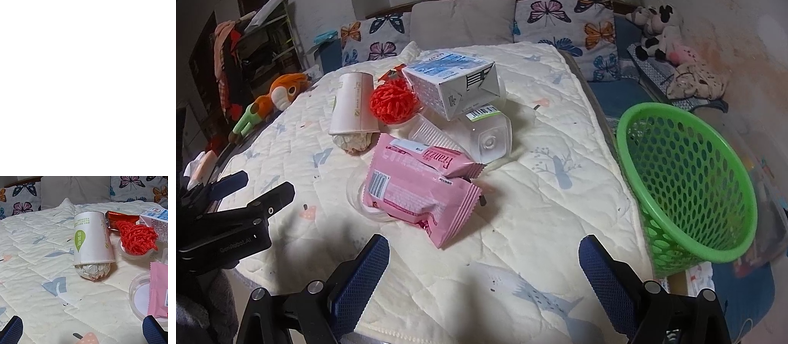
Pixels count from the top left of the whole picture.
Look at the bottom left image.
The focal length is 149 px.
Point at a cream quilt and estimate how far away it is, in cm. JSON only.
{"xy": [38, 294], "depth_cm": 24.1}
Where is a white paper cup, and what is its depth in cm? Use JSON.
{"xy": [92, 240], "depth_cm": 21.8}
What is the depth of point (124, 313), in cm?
19.5
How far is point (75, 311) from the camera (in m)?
0.208
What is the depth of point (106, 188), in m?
1.032
